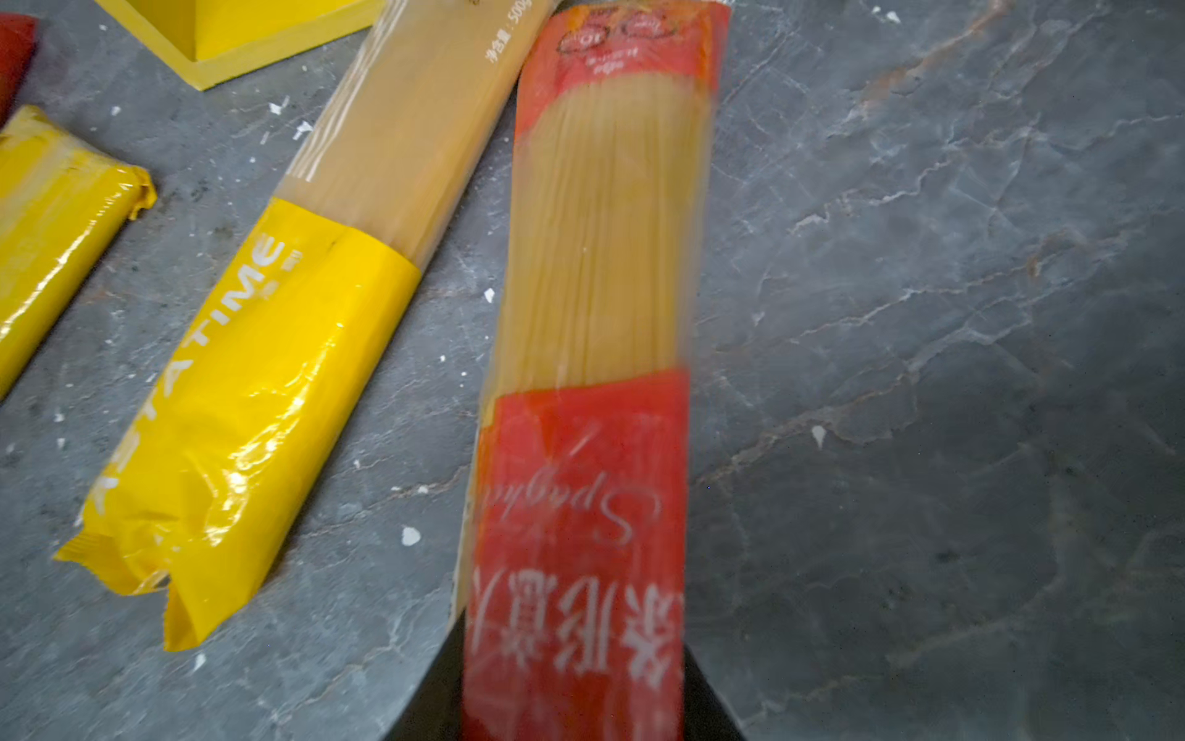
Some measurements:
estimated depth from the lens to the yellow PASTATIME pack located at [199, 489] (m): 0.145
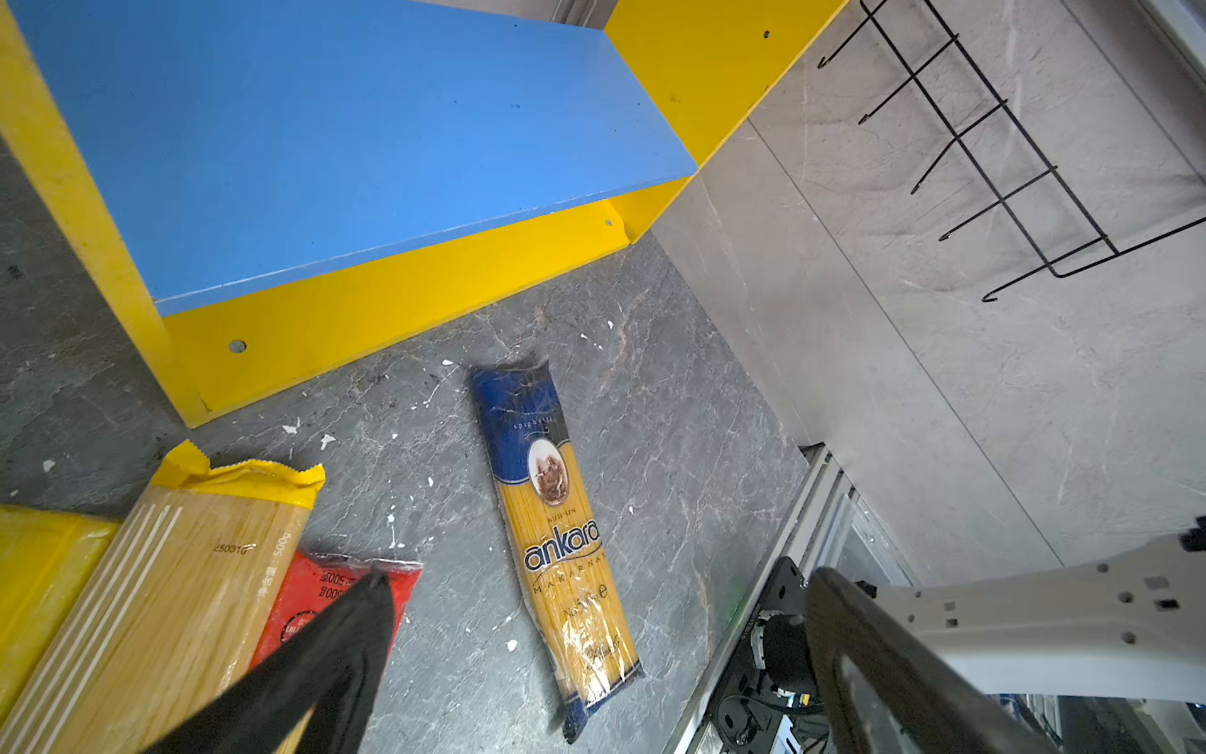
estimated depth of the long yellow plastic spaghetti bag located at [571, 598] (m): 0.335
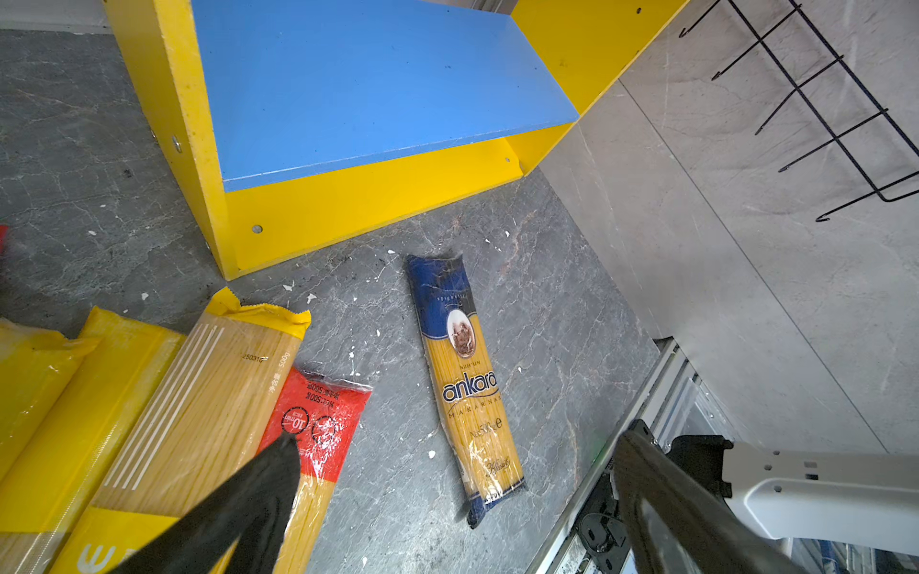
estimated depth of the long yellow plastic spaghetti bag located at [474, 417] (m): 0.349
